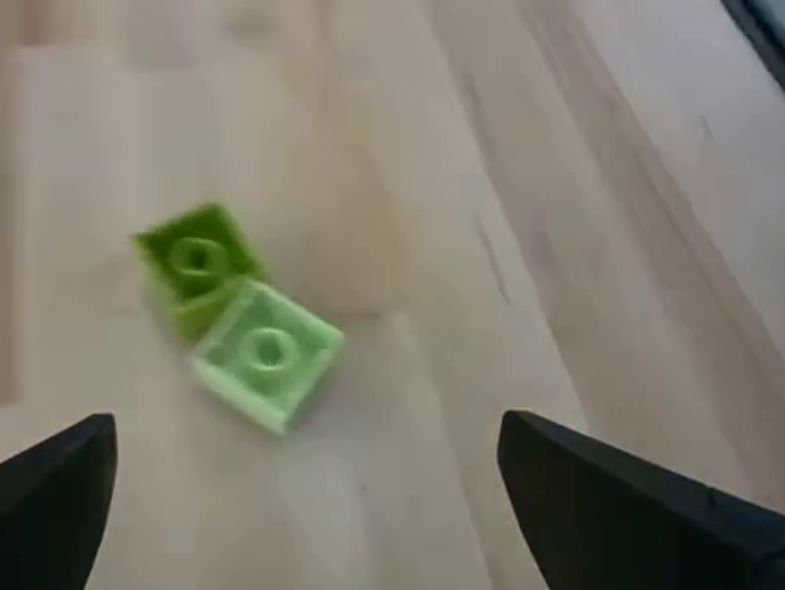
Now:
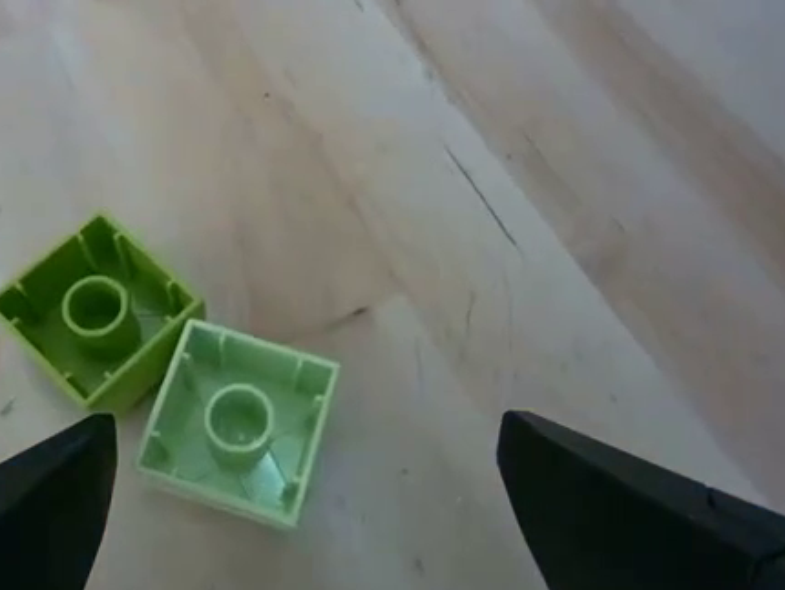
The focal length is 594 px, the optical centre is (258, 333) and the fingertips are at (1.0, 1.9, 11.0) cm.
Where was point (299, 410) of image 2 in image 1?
[308, 355]
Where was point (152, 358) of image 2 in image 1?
[222, 297]
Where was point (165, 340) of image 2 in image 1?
[232, 288]
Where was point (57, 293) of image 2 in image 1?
[174, 242]
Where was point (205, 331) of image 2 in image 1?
[259, 289]
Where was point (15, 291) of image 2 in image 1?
[152, 233]
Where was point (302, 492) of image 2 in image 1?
[294, 405]
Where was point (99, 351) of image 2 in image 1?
[190, 284]
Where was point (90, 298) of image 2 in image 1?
[192, 251]
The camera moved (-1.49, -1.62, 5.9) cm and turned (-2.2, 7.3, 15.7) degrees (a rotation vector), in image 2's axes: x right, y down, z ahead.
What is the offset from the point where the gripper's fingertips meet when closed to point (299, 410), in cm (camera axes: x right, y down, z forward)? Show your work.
Match in image 1: (308, 355)
Lens distortion: small
Corrected for the turn = (308, 355) rotated by (2.2, -7.3, -15.7) degrees = (234, 328)
Parallax in y = 328 - 410 = -82 px
Pixels from centre = 328 - 333 = -5 px
Depth = (focal length · move down - pixels from centre · move ahead) / parallax = (594 · (-1.62) - (-5) · 5.9) / (-82) = (-962.28 - (-29.5)) / (-82) = -932.78 / (-82) = 11.4 cm
Right of the camera = (x - centre x) · depth / focal length = (299 - 258) · 11.4 / 594 = 0.8 cm
Down from the camera = (y - centre y) · depth / focal length = (410 - 333) · 11.4 / 594 = 1.5 cm
Offset = (right, down, depth) - fingertips = (0.8, 1.5, 11.4) - (1.0, 1.9, 11.0) = (-0.2, -0.4, 0.4) cm
Between the fingers? maybe
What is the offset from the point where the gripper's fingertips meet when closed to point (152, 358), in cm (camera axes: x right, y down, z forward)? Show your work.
Match in image 1: (222, 297)
Lens distortion: small
Corrected for the turn = (222, 297) rotated by (2.2, -7.3, -15.7) degrees = (134, 295)
Parallax in y = 295 - 358 = -63 px
Pixels from centre = 295 - 333 = -38 px
Depth = (focal length · move down - pixels from centre · move ahead) / parallax = (594 · (-1.62) - (-38) · 5.9) / (-63) = (-962.28 - (-224.2)) / (-63) = -738.08 / (-63) = 11.7 cm
Right of the camera = (x - centre x) · depth / focal length = (152 - 258) · 11.7 / 594 = -2.1 cm
Down from the camera = (y - centre y) · depth / focal length = (358 - 333) · 11.7 / 594 = 0.5 cm
Offset = (right, down, depth) - fingertips = (-2.1, 0.5, 11.7) - (1.0, 1.9, 11.0) = (-3.1, -1.4, 0.7) cm
Between the fingers? maybe
